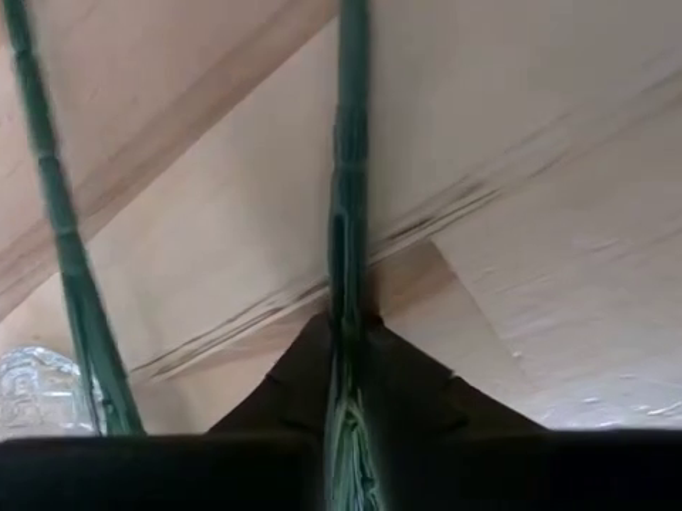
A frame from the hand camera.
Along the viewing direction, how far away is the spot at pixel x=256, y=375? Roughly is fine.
Roughly 106 mm
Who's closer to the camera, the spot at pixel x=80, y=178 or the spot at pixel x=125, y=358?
The spot at pixel x=80, y=178
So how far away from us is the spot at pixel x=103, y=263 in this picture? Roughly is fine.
Roughly 99 mm
